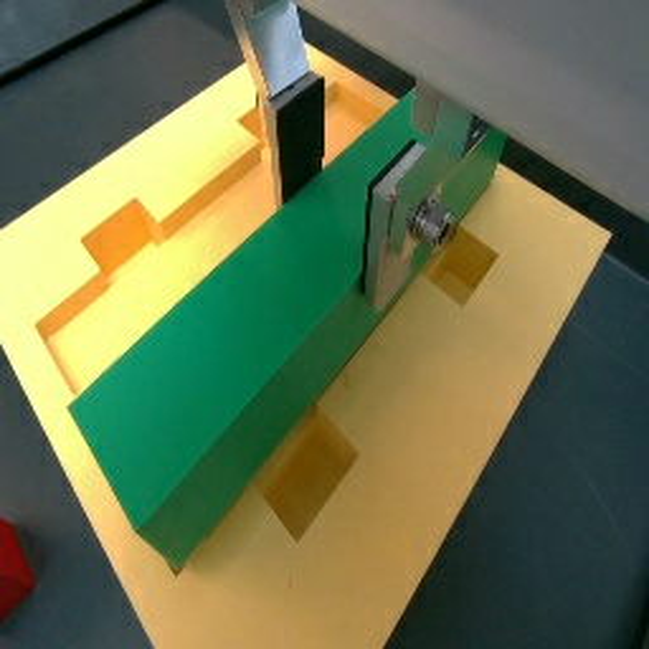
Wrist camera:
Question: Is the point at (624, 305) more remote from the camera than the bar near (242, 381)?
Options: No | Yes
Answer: Yes

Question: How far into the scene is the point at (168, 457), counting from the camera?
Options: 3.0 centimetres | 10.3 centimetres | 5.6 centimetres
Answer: 10.3 centimetres

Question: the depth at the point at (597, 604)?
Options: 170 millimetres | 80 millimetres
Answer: 170 millimetres

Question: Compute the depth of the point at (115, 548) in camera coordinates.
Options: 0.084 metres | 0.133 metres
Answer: 0.133 metres

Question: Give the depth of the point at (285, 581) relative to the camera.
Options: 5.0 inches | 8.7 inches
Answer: 5.0 inches

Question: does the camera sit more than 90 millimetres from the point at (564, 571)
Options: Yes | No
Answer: Yes

